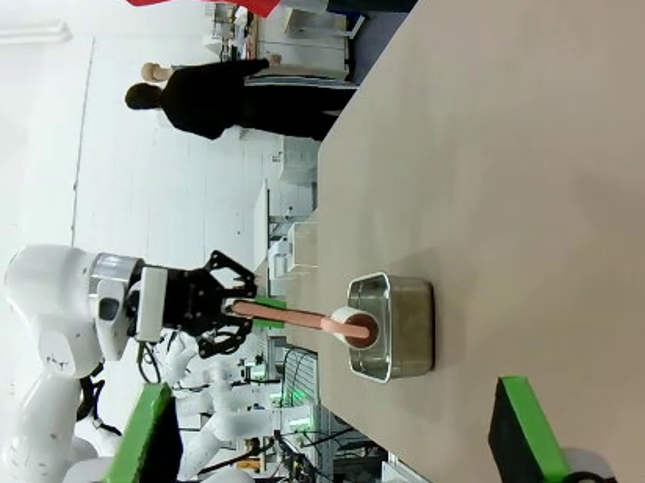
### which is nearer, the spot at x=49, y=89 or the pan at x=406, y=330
Between the spot at x=49, y=89 and the pan at x=406, y=330, the one closer to the camera is the pan at x=406, y=330.

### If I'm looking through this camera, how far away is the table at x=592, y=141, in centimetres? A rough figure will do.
The depth of the table at x=592, y=141 is 35 centimetres.

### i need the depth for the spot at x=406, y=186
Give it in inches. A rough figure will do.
The estimated depth of the spot at x=406, y=186 from the camera is 28 inches.

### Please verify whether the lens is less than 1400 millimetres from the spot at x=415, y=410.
yep

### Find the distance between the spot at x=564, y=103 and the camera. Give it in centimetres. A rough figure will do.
From where the picture was taken, the spot at x=564, y=103 is about 38 centimetres away.

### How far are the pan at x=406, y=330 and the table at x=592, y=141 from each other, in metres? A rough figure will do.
The pan at x=406, y=330 and the table at x=592, y=141 are 0.31 metres apart.

